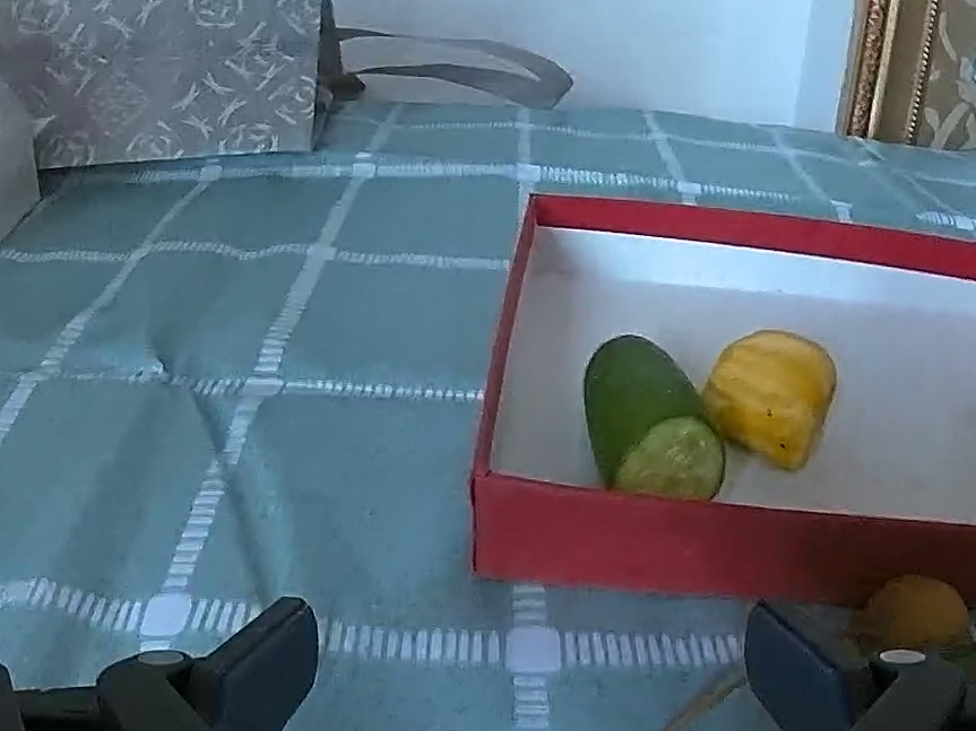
### Robot gripper fingers open to 0.08 m: is the yellow fruit near (770, 388) too wide to fit between them? Return a boolean.
false

### camera fixed. does the yellow fruit near (770, 388) move left or right to get centred horizontally?
left

